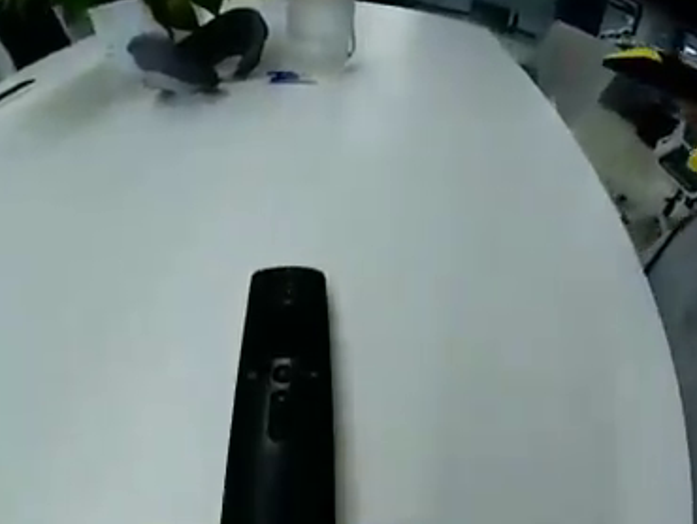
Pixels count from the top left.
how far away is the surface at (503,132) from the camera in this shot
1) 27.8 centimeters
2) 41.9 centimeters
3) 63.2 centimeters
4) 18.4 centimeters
2) 41.9 centimeters
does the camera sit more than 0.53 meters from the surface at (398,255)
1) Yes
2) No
2) No
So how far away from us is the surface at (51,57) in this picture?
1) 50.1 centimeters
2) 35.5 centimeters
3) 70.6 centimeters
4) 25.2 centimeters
3) 70.6 centimeters
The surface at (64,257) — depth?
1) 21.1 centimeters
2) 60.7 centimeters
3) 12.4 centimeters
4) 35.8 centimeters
1) 21.1 centimeters
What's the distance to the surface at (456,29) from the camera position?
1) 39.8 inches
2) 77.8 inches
1) 39.8 inches
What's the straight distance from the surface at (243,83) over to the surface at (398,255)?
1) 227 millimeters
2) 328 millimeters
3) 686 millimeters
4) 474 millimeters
2) 328 millimeters
